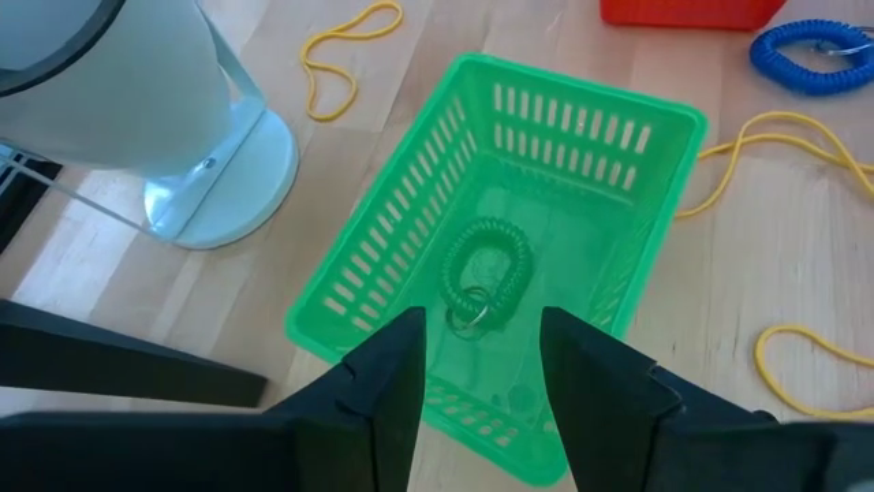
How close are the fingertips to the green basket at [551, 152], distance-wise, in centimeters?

The green basket at [551, 152] is 14.2 centimeters away.

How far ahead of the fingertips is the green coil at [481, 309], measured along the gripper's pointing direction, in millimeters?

Around 88 millimeters to go.

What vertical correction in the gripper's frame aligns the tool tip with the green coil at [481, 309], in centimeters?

You'd move 4.1 centimeters down.

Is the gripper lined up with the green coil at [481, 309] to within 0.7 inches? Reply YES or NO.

NO.

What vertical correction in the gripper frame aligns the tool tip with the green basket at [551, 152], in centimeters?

You'd move 2.5 centimeters up.

